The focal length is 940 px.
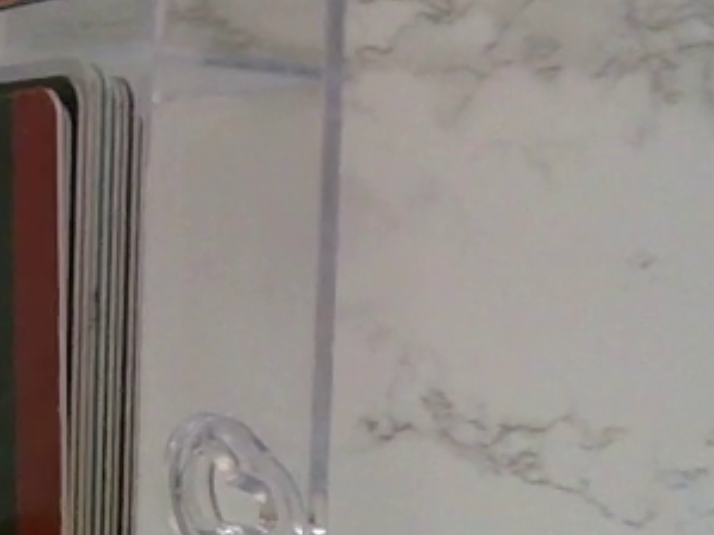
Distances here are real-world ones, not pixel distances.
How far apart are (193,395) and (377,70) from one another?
89 mm

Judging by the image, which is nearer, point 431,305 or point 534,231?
point 431,305

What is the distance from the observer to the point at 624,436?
29.2 cm

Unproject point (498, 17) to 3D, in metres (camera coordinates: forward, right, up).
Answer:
(0.250, 0.036, 0.065)

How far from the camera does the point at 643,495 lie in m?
0.30

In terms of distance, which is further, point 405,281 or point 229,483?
point 405,281

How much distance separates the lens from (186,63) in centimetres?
19.5

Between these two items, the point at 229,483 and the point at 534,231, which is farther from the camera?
the point at 534,231

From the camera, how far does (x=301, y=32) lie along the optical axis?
212 mm

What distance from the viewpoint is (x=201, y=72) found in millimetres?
197

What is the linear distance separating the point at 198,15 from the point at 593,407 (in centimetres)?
16.3

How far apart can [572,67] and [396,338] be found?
9.5 cm

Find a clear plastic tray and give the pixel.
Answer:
(246, 41)

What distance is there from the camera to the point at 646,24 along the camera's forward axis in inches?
11.31

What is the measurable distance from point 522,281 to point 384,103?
0.07 m

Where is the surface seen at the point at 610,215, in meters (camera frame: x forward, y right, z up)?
(0.283, 0.072, 0.015)

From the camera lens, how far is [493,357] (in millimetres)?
257

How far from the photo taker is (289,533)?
0.22m
